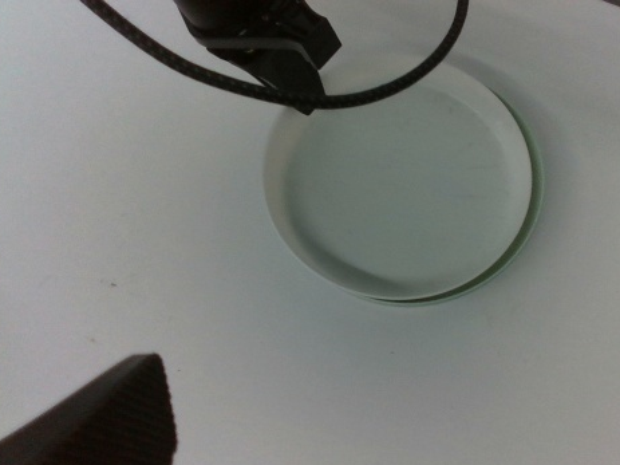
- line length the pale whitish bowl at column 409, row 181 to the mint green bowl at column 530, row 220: 9.1 cm
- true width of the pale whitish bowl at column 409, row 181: 19.0 cm
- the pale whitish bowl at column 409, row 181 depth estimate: 44.3 cm
